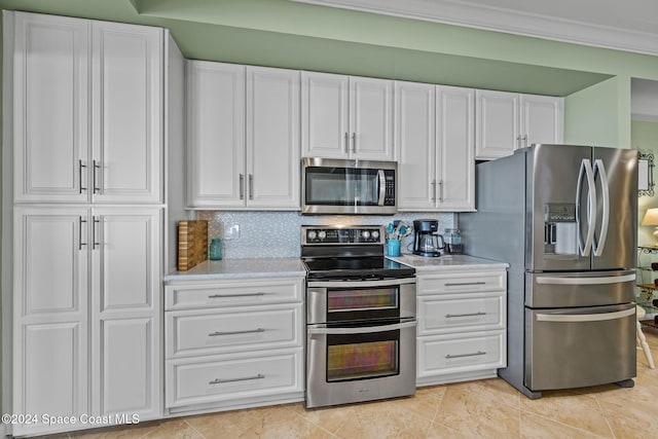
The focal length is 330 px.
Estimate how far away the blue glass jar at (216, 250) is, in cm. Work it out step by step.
Endpoints: (216, 237), (216, 260)
Real size: about 18.1 cm
Apparent size = 260 - 237 = 23 px
Distance = focal length * real size / apparent size = 330 * 18.1 / 23 = 259.7 cm
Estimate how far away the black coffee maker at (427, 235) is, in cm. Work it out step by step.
Endpoints: (429, 219), (429, 257)
Real size: about 32.4 cm
Apparent size = 257 - 219 = 38 px
Distance = focal length * real size / apparent size = 330 * 32.4 / 38 = 281.4 cm
